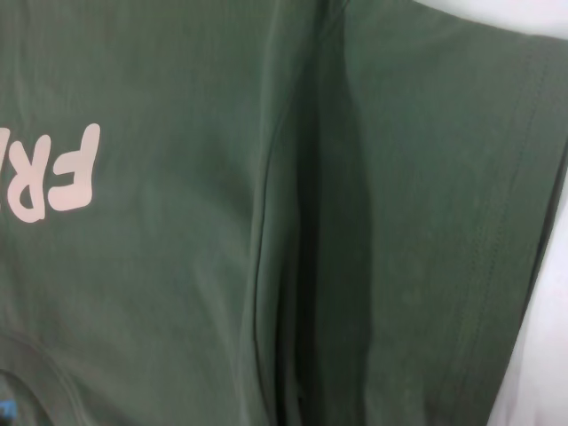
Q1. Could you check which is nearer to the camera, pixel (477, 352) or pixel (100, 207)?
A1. Pixel (477, 352)

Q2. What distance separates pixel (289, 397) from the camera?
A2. 21.8 centimetres

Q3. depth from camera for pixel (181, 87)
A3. 27.1 centimetres

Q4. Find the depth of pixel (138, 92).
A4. 28.4 centimetres

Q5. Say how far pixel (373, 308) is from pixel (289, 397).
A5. 4.9 centimetres

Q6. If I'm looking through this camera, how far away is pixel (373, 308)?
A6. 22.2 centimetres

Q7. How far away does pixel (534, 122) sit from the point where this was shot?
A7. 19.7 centimetres

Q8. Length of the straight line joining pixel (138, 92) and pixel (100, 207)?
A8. 6.5 centimetres

